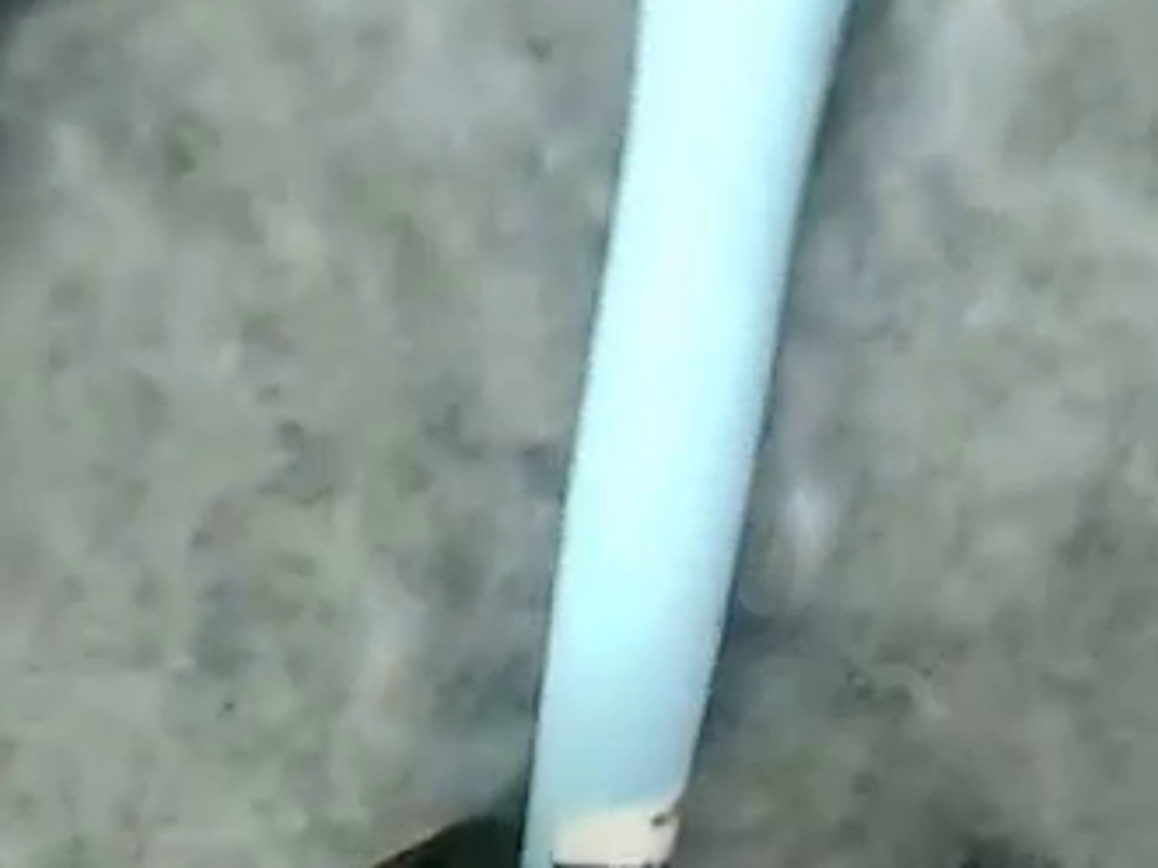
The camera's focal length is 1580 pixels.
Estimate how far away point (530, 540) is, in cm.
10.7
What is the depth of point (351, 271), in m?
0.10
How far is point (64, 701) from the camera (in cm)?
11.3
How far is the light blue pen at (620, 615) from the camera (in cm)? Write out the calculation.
Physical span ≈ 1.1 cm
Edges: (556, 605), (722, 631)
Span in pixels = √((722 − 556)² + (631 − 605)²) = 168 px
Distance = focal length × physical span / span in pixels = 1580 × 1.1 / 168 = 10.3 cm
